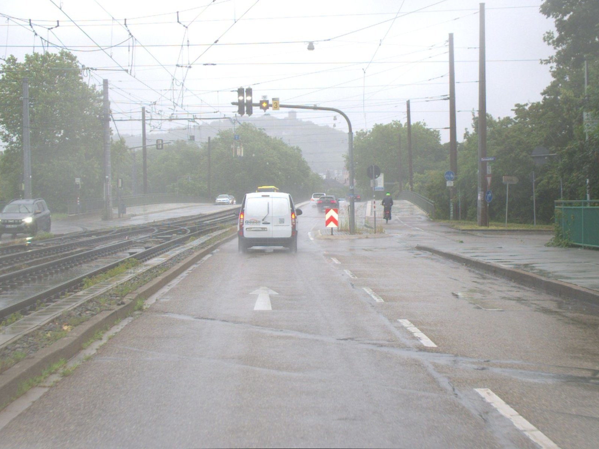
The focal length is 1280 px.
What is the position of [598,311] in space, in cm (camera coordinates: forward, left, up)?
(1787, -416, -120)

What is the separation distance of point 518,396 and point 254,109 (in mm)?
44144

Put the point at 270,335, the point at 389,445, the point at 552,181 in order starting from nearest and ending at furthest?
the point at 389,445 → the point at 270,335 → the point at 552,181

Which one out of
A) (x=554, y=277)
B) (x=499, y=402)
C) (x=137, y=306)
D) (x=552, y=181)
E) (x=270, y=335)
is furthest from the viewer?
(x=552, y=181)

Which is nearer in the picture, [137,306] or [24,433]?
[24,433]

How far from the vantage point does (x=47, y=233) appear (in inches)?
1846

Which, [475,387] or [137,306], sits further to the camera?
[137,306]

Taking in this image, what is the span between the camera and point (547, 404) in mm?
9723

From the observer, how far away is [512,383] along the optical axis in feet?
35.3

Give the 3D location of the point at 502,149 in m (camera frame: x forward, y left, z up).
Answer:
(74.33, -11.77, 4.35)

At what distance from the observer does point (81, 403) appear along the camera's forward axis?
962cm

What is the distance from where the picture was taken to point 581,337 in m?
14.4

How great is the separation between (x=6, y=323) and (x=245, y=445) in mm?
6124

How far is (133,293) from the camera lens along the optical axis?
61.0 feet

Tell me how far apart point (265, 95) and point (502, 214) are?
1107 inches

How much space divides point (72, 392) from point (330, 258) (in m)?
42.2

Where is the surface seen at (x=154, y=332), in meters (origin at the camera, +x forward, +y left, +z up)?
(14.82, 1.68, -1.24)

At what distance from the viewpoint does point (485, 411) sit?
30.5ft

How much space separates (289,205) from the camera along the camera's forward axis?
3694cm

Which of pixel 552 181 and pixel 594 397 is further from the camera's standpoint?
pixel 552 181

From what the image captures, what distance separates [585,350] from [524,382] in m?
2.65

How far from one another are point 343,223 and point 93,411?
43076 mm

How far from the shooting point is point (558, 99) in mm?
71988
